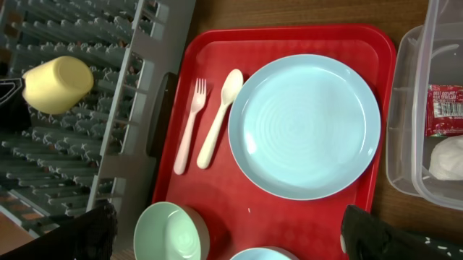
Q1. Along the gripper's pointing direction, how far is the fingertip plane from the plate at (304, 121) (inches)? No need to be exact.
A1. roughly 8 in

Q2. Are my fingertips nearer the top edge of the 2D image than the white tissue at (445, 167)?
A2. no

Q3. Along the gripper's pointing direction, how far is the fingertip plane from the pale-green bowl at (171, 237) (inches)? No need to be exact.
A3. roughly 7 in

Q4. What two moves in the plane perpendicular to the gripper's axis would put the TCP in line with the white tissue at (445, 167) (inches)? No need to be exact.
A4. right: 8 in, down: 2 in

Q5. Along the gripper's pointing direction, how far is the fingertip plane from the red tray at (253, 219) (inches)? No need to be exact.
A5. roughly 7 in

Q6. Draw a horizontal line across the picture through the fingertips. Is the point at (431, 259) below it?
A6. yes

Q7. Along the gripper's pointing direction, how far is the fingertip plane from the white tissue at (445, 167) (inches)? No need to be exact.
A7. roughly 5 in

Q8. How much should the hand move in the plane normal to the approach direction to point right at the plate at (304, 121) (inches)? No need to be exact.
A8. right: 4 in, down: 2 in

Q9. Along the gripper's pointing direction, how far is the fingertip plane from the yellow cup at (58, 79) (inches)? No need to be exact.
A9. roughly 10 in

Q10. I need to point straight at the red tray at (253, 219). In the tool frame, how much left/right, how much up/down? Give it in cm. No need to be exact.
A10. right: 3 cm, down: 17 cm

